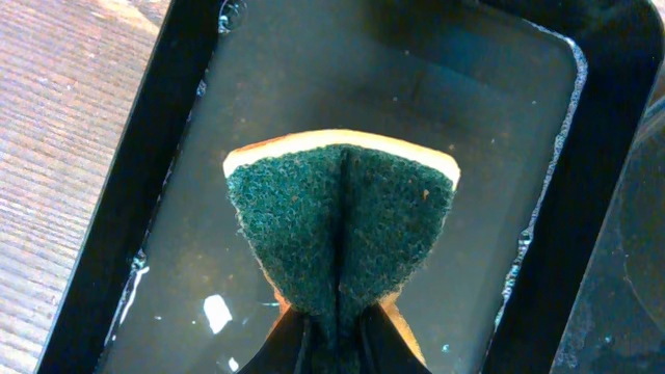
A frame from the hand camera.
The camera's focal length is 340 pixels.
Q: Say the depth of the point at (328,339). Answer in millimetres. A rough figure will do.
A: 84 millimeters
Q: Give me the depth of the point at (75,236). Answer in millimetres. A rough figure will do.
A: 160 millimeters
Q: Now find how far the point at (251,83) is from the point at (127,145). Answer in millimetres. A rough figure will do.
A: 62 millimeters
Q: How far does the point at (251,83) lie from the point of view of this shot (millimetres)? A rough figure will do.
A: 160 millimeters
